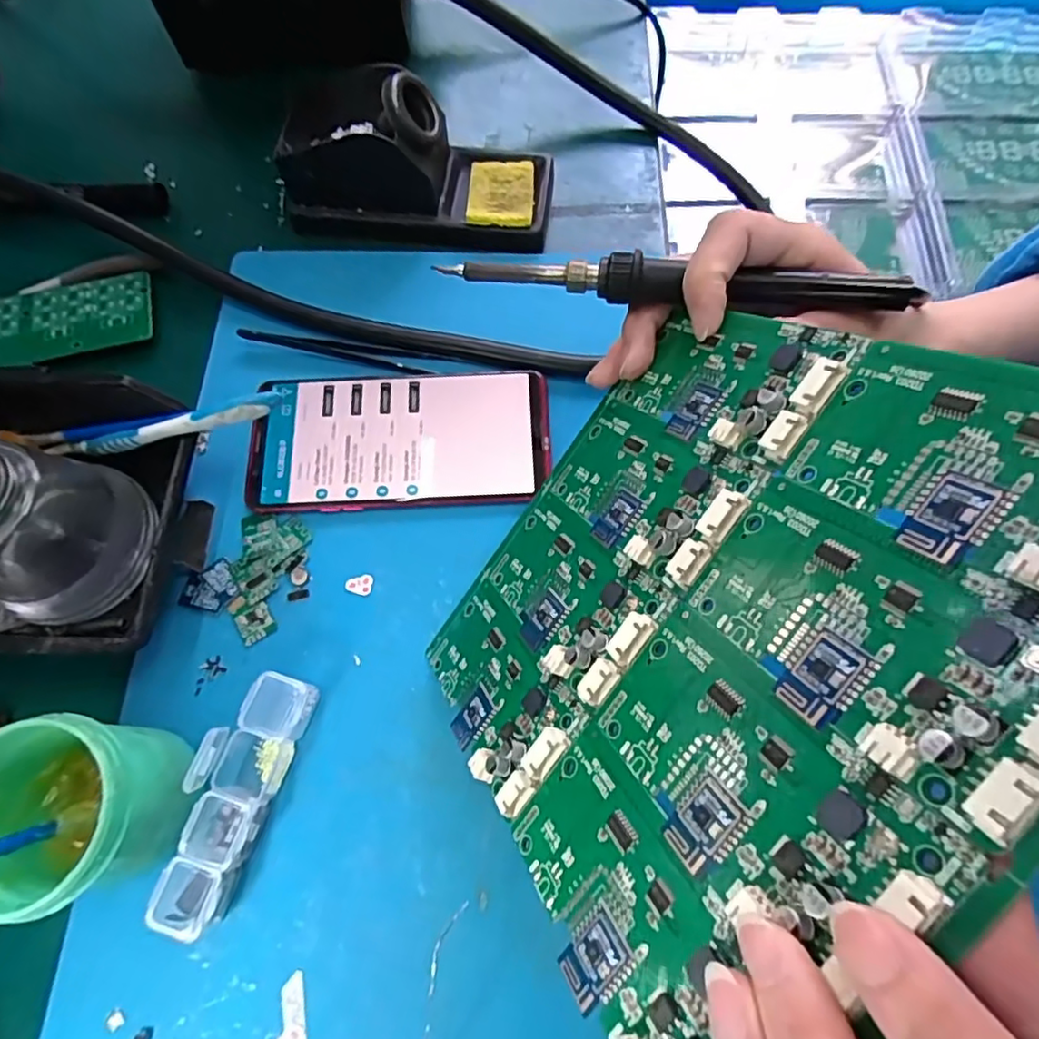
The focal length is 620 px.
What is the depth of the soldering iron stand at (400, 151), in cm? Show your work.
Opposite edges: (277, 142), (553, 170)
Actual size across the view ≈ 16.0 cm
Size in the image = sqrt((553 - 277)^2 + (170 - 142)^2) = 277 px
Depth = focal length * actual size / size in the image = 620 * 16.0 / 277 = 35.8 cm
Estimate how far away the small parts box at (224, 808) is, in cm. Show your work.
Opposite edges: (280, 673), (164, 936)
Actual size across the view ≈ 11.6 cm
Size in the image = sqrt((280 - 164)^2 + (936 - 673)^2) = 287 px
Depth = focal length * actual size / size in the image = 620 * 11.6 / 287 = 25.1 cm
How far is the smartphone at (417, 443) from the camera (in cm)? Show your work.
Opposite edges: (249, 449), (550, 435)
Actual size across the view ≈ 15.7 cm
Size in the image = sqrt((550 - 249)^2 + (449 - 435)^2) = 301 px
Depth = focal length * actual size / size in the image = 620 * 15.7 / 301 = 32.3 cm
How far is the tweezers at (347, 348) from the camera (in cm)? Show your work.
Opposite edges: (239, 329), (434, 371)
Actual size across the view ≈ 11.0 cm
Size in the image = sqrt((434 - 239)^2 + (371 - 329)^2) = 199 px
Depth = focal length * actual size / size in the image = 620 * 11.0 / 199 = 34.3 cm
